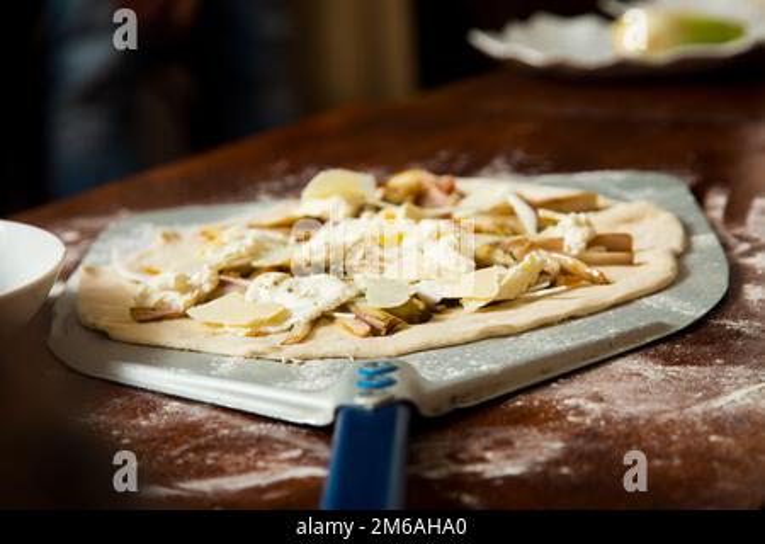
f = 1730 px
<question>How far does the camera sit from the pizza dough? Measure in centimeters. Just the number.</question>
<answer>87.8</answer>
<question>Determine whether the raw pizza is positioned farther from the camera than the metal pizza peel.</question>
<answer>Yep</answer>
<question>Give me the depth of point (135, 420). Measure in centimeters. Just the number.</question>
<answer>82.8</answer>
